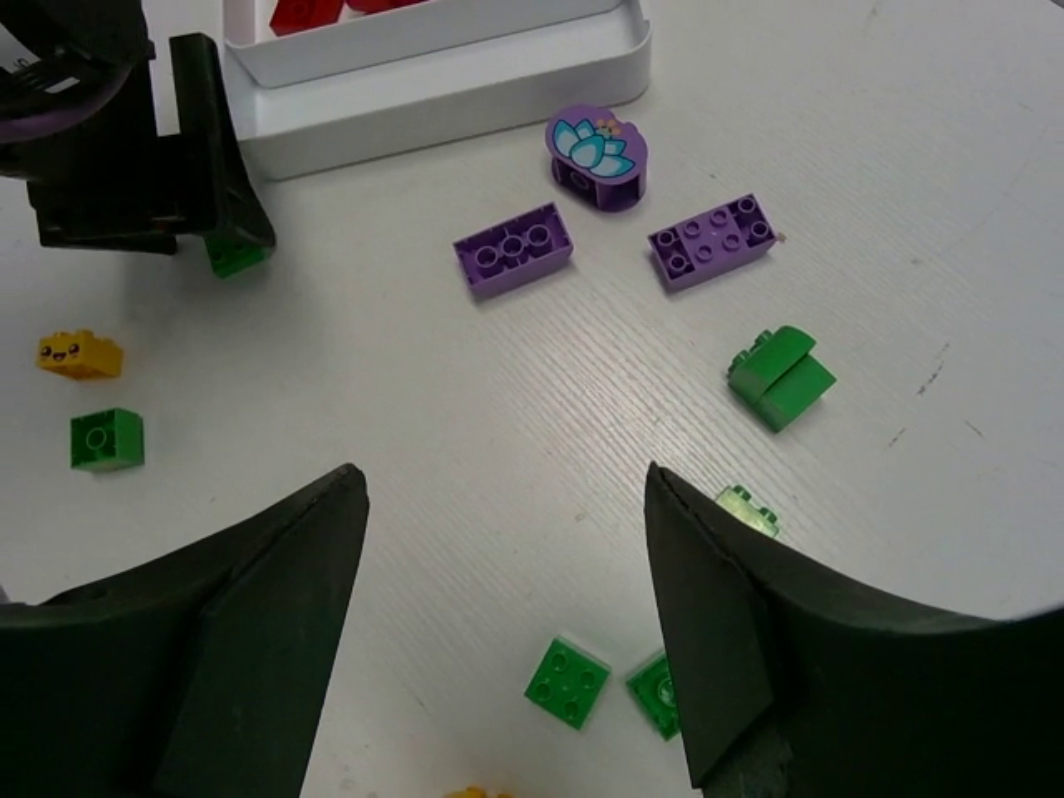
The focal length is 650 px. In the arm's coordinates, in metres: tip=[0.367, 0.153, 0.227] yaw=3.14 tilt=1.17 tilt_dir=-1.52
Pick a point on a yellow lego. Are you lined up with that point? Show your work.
Yellow lego: pixel (78, 356)
Where the gripper would land, going straight down: (572, 546)
Gap right in the image ≈ -0.295 m
Gap up in the image ≈ 0.112 m
Image right, in the arm's axes = (cos(yaw), sin(yaw)) = (cos(3.14), sin(3.14)) = (-1.000, 0.002)
Image up, in the arm's axes = (-sin(yaw), cos(yaw)) = (-0.002, -1.000)
Move = gap right · image right + gap up · image up = -0.295 · (-1.000, 0.002) + 0.112 · (-0.002, -1.000) = (0.295, -0.113) m
New position = tip + move = (0.367, 0.153) + (0.295, -0.113) = (0.662, 0.040) m
Distance to move = √(0.295² + (-0.113)²) = 0.316 m
Lined up (within 0.02 m)? 0.316 ≥ 0.02, so no
